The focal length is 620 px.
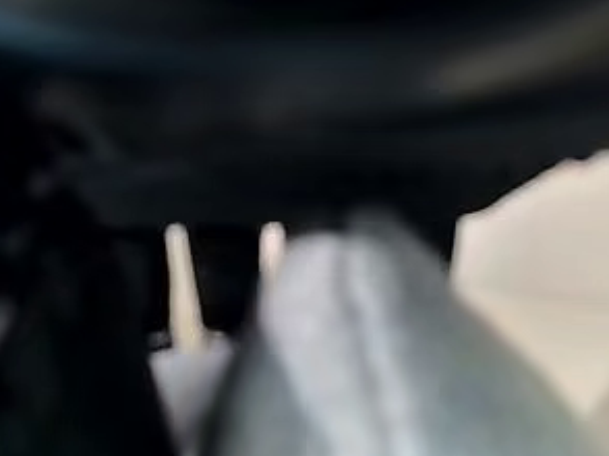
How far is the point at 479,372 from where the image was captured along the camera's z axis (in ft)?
0.314

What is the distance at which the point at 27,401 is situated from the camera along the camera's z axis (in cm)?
6.0

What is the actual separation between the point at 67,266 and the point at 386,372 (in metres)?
0.045

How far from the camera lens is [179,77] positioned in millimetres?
57

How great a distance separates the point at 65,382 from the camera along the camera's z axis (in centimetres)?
6.3

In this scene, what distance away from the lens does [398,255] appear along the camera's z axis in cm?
8.5

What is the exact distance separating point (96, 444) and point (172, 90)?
39 millimetres

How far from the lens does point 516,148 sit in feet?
0.227

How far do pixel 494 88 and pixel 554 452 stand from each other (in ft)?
0.233

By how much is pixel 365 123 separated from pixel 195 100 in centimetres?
1.6

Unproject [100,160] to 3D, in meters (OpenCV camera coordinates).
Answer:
(-0.020, -0.006, 0.063)

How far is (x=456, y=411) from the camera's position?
92mm

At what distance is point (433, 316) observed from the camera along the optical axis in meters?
0.091

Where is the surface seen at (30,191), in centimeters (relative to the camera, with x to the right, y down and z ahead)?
(-2.7, -0.3, 6.3)

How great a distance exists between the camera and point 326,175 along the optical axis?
7.2 cm

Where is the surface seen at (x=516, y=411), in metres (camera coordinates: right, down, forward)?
(0.035, 0.030, 0.099)
